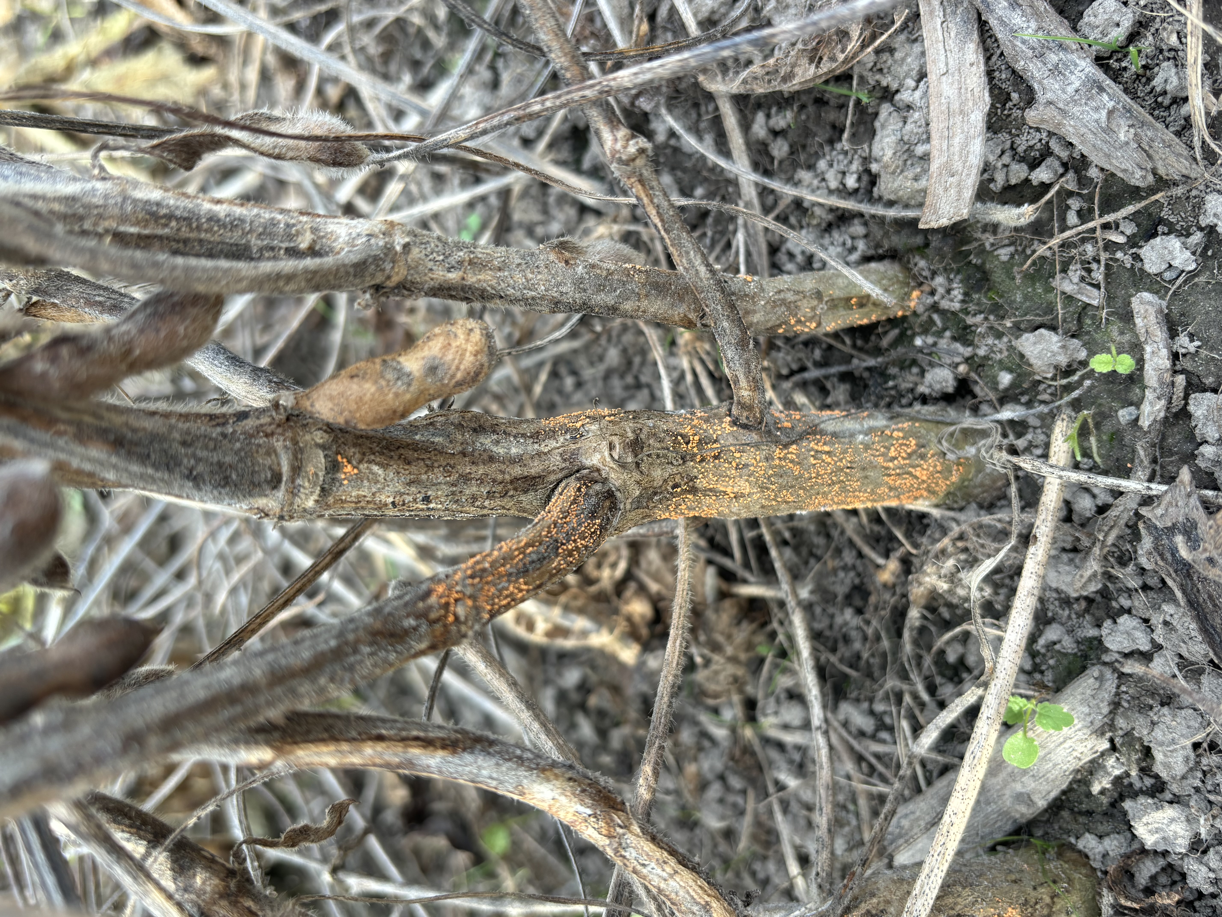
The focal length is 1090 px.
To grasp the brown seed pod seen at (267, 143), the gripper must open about 0.8 cm.
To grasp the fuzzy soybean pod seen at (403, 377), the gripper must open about 0.9 cm.
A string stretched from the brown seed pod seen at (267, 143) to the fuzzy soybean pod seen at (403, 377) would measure 5.6 cm.
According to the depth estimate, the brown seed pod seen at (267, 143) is 19.5 cm from the camera.
